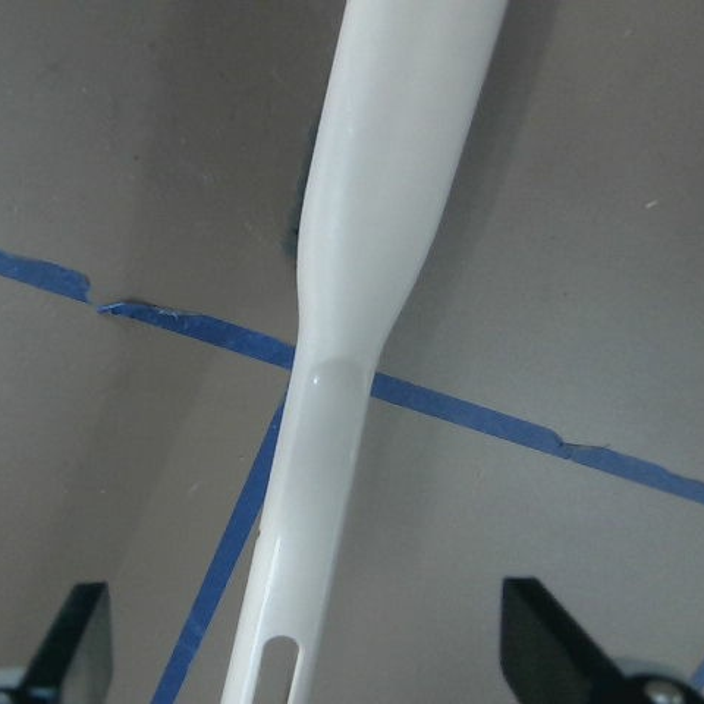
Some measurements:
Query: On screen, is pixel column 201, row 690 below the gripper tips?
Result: Yes.
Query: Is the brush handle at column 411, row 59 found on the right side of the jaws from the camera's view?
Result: Yes.
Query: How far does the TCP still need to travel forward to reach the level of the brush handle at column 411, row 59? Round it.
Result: Roughly 1 inch.
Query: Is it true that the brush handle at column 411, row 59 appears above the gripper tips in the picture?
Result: Yes.
